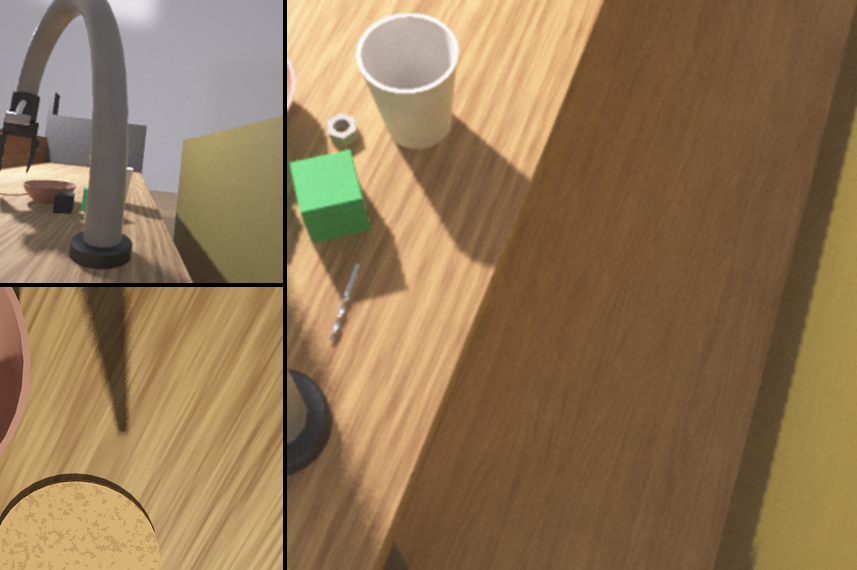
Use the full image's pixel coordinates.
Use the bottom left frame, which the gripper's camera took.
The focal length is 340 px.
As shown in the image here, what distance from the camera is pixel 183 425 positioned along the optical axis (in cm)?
19.8

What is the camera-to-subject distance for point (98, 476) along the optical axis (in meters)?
0.20

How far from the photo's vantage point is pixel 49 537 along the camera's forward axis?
195 millimetres

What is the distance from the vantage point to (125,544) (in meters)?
0.20

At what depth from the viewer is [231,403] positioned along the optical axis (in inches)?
7.83

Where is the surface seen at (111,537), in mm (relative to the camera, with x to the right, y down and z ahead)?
(-18, 64, 199)

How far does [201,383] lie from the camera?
19.5 cm

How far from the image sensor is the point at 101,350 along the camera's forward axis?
0.19 meters

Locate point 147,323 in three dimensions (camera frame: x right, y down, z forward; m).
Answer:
(0.003, -0.057, 0.187)

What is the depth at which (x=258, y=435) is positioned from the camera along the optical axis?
203 mm

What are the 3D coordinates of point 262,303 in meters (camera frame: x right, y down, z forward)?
(0.065, -0.068, 0.192)

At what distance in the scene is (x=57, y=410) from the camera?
188mm
